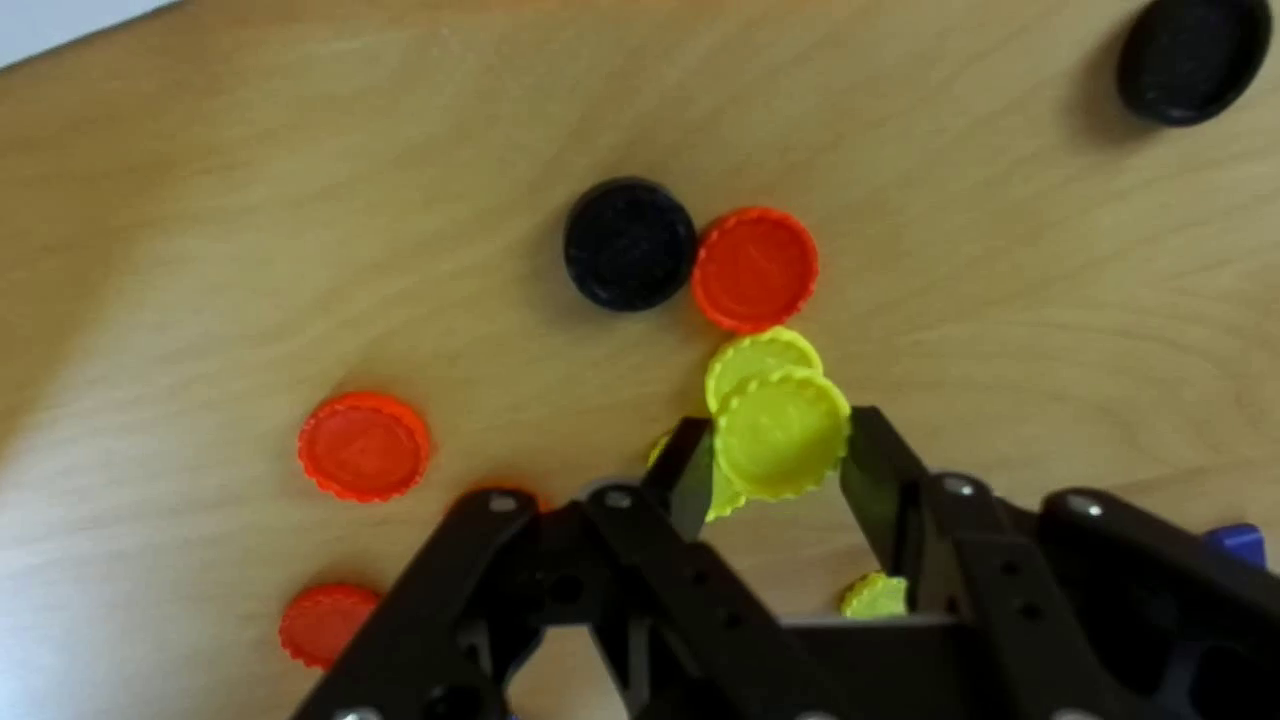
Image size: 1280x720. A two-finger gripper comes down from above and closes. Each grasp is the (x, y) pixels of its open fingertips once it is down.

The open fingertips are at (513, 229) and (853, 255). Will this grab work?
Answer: Yes

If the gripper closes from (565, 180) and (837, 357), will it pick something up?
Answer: Yes

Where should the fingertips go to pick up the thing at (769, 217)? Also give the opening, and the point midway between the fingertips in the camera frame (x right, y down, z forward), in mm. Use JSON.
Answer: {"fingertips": [[557, 304], [830, 212]], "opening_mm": 72, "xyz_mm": [13, -26, 183]}

